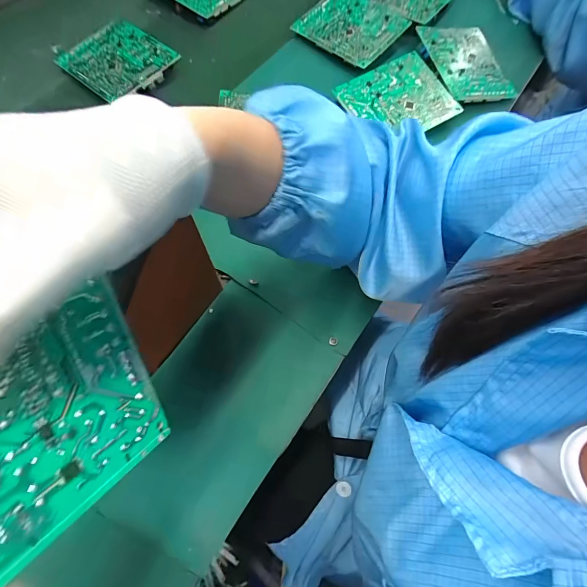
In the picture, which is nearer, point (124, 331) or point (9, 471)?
point (9, 471)

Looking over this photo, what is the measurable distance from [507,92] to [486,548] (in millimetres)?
602

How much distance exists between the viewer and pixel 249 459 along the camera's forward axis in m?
0.348

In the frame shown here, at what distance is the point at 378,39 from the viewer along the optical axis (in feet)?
1.793

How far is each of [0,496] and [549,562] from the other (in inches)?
8.60

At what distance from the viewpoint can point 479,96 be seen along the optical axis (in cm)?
51.5

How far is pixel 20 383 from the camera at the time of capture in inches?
6.06

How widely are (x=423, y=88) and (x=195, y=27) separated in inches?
14.68

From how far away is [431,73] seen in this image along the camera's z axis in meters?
0.510

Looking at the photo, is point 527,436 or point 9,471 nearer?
point 9,471

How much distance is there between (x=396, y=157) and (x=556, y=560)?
273 mm

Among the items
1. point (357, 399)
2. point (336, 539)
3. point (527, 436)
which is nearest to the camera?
point (527, 436)

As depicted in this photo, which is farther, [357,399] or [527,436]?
[357,399]

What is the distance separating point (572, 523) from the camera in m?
0.136

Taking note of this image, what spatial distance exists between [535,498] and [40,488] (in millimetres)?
213

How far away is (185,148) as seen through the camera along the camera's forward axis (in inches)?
6.22

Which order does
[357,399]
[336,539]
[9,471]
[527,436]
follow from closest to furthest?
[9,471] < [527,436] < [336,539] < [357,399]

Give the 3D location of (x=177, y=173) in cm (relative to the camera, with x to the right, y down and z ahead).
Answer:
(-4.7, -4.9, 15.7)

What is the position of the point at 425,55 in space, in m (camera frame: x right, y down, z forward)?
(0.196, -0.345, 0.531)

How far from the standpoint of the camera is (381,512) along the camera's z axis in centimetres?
25.2

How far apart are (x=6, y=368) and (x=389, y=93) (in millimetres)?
530

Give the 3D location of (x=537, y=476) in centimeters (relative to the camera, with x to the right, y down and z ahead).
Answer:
(13.6, 10.2, 18.6)

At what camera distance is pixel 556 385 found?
17.4 cm
